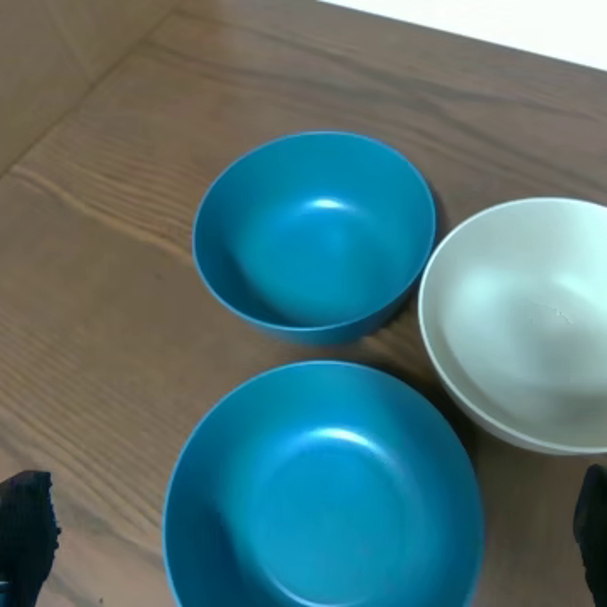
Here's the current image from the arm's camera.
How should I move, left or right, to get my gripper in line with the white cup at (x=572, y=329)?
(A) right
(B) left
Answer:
(A) right
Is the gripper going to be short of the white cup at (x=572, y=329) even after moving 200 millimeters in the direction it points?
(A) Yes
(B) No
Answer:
(A) Yes
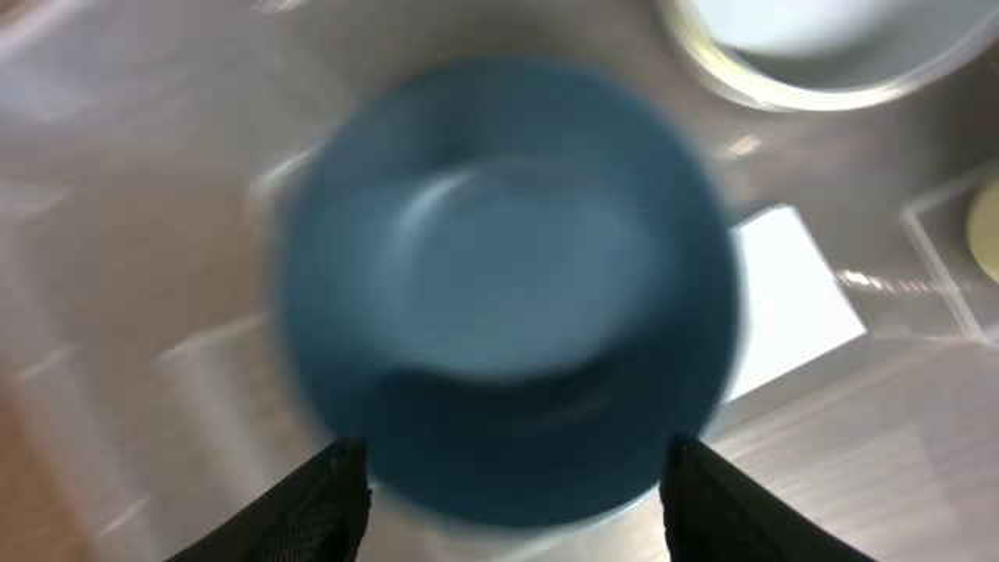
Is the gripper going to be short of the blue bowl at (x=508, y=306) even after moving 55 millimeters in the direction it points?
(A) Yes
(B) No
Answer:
(A) Yes
